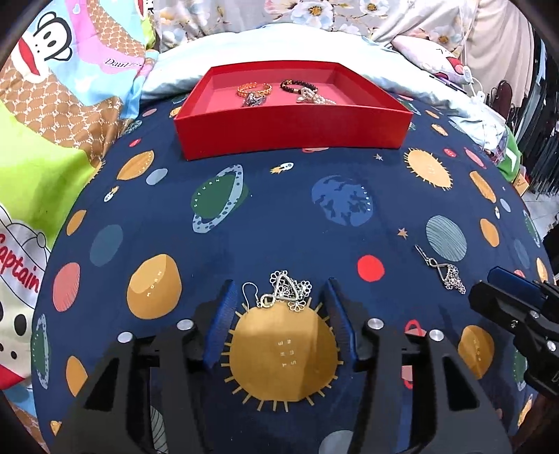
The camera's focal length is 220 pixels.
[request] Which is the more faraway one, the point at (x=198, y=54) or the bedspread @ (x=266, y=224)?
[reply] The point at (x=198, y=54)
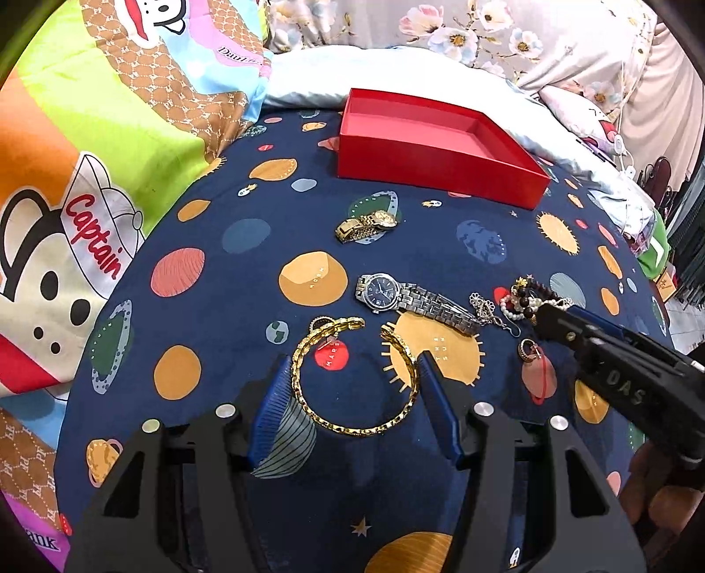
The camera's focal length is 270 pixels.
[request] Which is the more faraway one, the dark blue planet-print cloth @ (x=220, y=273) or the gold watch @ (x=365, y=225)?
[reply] The gold watch
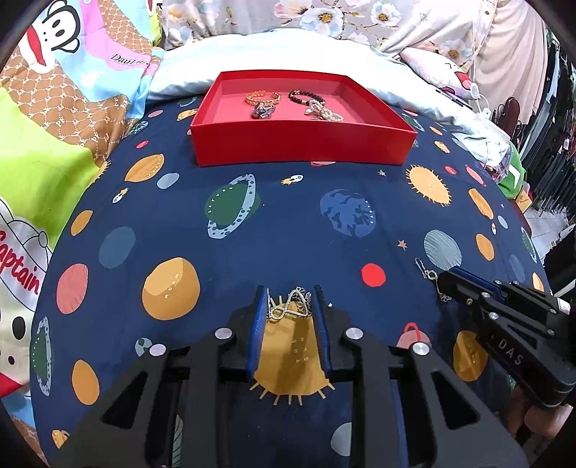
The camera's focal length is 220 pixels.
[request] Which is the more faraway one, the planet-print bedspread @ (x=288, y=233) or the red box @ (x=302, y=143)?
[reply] The red box
